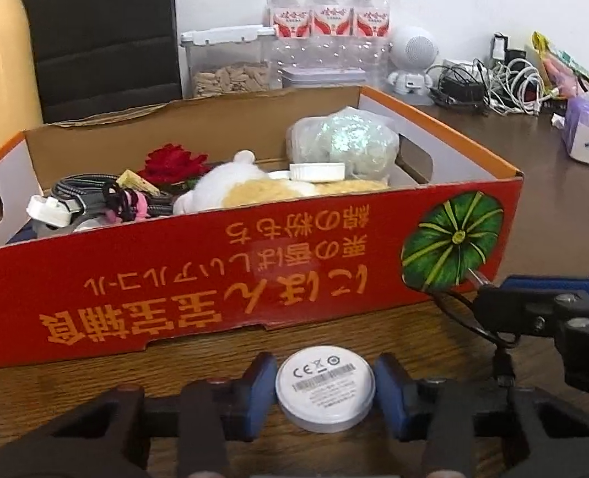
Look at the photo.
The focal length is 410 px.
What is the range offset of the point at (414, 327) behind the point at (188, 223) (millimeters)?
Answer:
Around 43 mm.
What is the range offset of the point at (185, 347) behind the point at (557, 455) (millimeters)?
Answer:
Around 130 mm.
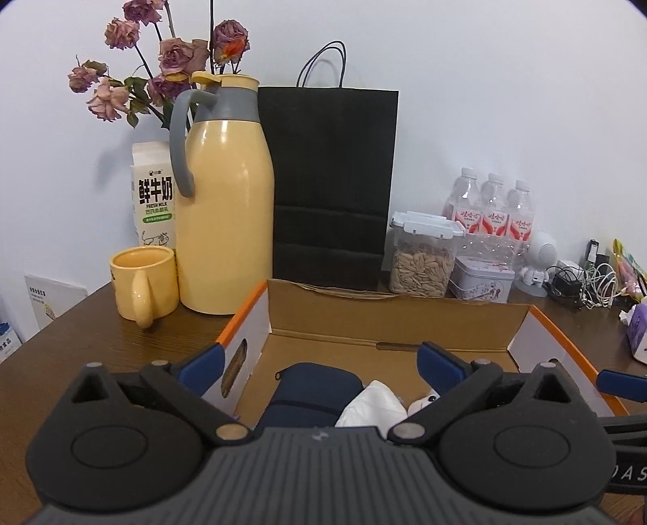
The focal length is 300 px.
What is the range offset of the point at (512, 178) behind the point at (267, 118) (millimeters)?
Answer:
Around 78 mm.
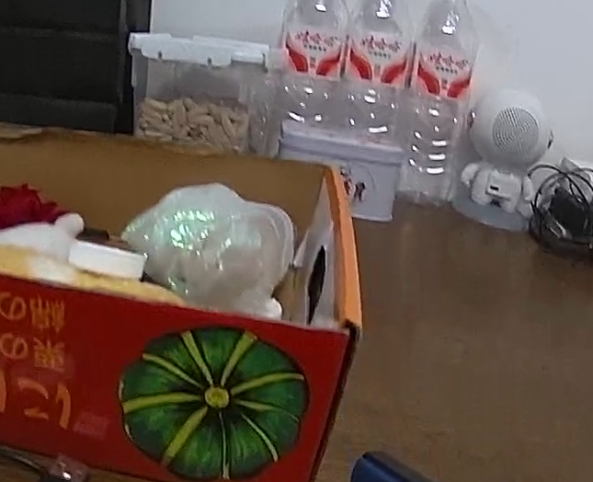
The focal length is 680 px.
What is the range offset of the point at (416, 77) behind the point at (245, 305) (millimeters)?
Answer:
Around 339 mm.
